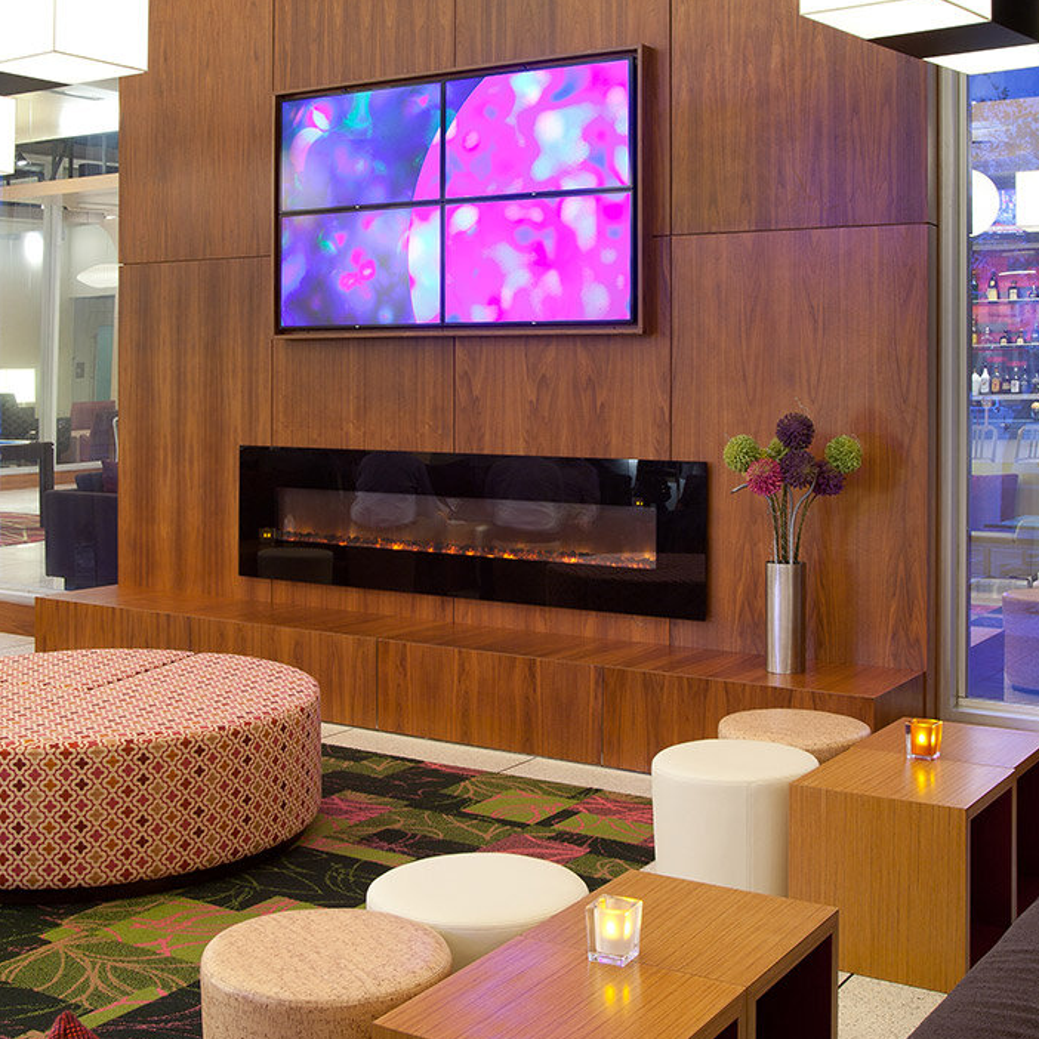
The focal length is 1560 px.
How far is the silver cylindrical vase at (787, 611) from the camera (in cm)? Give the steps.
Edges: (785, 563), (785, 675)
True span ≈ 35.7 cm
Apparent span = 675 − 563 = 112 px
Distance = focal length × true span ÷ apparent span = 1560 × 35.7 ÷ 112 = 497.3 cm
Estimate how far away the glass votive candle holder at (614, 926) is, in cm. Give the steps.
Edges: (615, 895), (615, 966)
True span ≈ 10.5 cm
Apparent span = 966 − 895 = 71 px
Distance = focal length × true span ÷ apparent span = 1560 × 10.5 ÷ 71 = 230.7 cm
